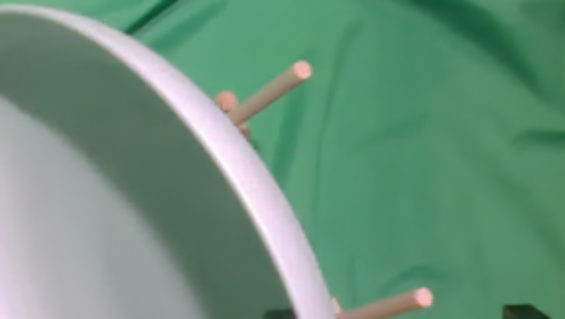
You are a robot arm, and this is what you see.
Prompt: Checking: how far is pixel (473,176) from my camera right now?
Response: 57.5cm

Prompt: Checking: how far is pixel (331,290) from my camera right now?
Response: 49.6cm

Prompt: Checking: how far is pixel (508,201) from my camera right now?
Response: 58.4cm

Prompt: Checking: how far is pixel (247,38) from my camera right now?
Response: 51.8cm

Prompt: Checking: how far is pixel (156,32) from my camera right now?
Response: 48.7cm

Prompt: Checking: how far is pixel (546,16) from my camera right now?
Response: 65.3cm

